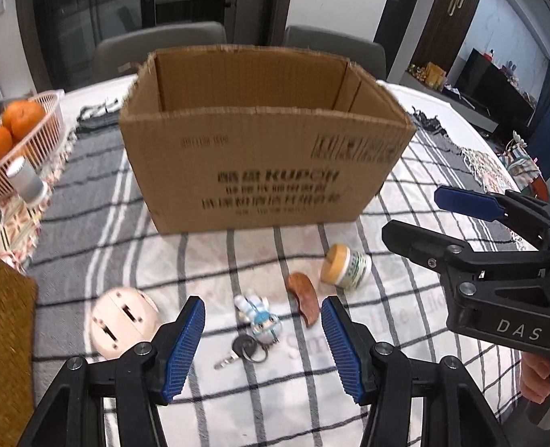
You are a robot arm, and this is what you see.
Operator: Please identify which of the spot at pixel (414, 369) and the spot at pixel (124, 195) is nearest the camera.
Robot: spot at pixel (414, 369)
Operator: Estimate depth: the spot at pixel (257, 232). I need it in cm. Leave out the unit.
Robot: 27
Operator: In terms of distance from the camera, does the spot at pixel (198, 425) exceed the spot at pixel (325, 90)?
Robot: no
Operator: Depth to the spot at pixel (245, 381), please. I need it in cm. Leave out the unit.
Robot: 18
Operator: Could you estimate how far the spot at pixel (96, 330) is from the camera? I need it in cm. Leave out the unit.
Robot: 15
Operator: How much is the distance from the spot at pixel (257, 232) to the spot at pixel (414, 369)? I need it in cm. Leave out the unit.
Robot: 22
